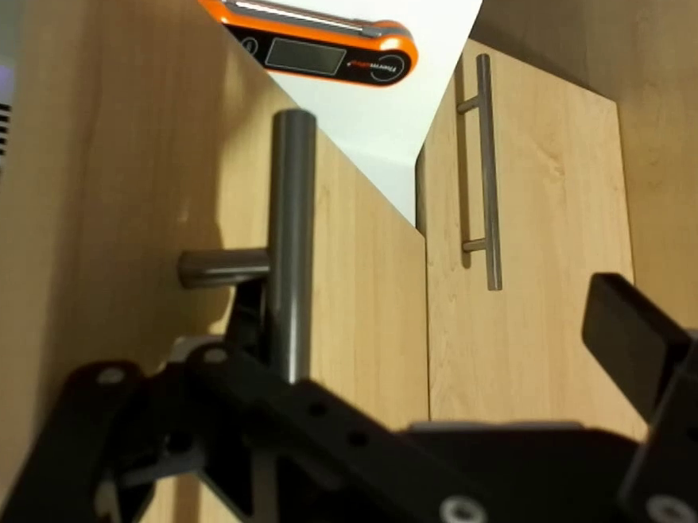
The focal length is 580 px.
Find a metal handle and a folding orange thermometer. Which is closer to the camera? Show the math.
Metal handle: at (479, 102), depth: about 50.6 cm
Folding orange thermometer: at (306, 43), depth: about 34.0 cm
Compare the depths: 34.0 < 50.6
Closer: folding orange thermometer
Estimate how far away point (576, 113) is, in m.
0.64
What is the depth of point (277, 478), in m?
0.10
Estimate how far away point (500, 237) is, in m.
0.53
